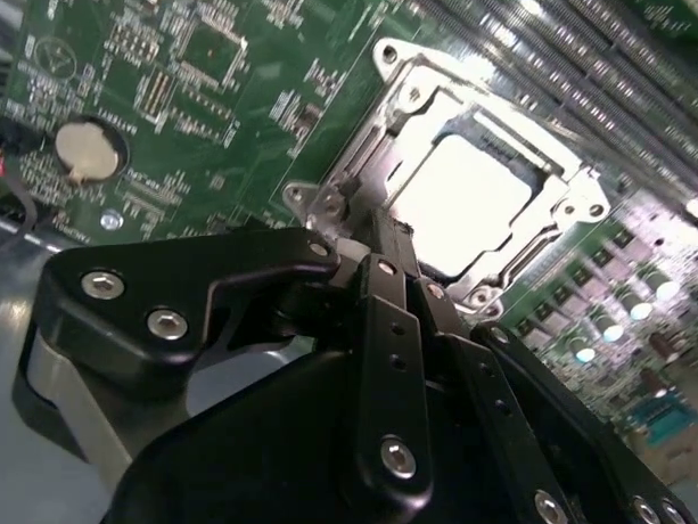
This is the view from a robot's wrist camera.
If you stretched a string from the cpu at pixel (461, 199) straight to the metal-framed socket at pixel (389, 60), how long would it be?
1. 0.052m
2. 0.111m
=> 1. 0.052m
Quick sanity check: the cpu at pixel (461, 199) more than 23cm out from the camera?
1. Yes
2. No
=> 2. No
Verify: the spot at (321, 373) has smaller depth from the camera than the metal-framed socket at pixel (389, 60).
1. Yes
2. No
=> 1. Yes
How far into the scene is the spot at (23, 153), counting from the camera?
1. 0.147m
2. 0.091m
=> 1. 0.147m
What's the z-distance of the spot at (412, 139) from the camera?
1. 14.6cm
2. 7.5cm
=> 1. 14.6cm
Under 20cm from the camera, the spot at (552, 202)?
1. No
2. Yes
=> 2. Yes
